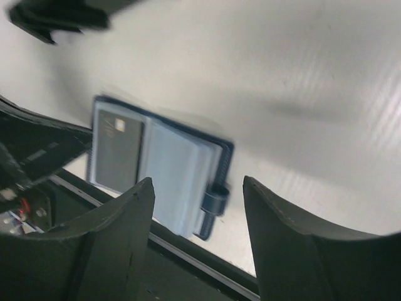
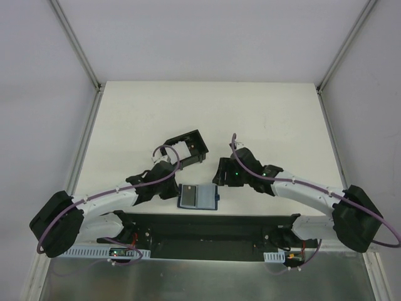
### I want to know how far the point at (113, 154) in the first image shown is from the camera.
0.258 metres

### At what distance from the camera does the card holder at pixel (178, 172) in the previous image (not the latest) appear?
0.232 metres

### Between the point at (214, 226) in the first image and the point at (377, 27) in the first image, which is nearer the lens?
the point at (377, 27) in the first image

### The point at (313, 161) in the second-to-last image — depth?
0.174 metres

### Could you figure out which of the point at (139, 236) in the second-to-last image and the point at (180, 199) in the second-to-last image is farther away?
the point at (180, 199) in the second-to-last image

